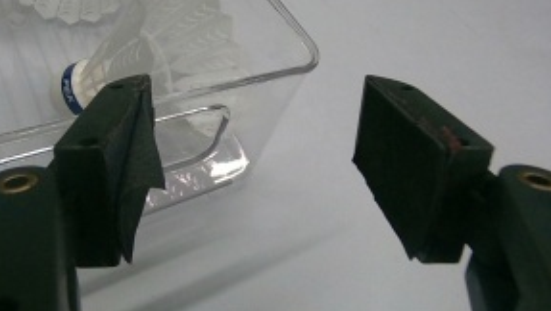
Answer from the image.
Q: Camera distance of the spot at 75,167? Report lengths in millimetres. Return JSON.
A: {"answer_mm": 73}
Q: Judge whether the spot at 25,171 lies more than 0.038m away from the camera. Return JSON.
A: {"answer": true}
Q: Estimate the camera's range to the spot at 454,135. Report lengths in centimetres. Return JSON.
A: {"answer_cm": 8.5}
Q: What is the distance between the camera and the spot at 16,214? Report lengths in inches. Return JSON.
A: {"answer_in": 2.5}
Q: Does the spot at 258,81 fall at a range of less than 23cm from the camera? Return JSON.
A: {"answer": true}
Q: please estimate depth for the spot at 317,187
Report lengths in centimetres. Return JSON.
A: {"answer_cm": 20.9}
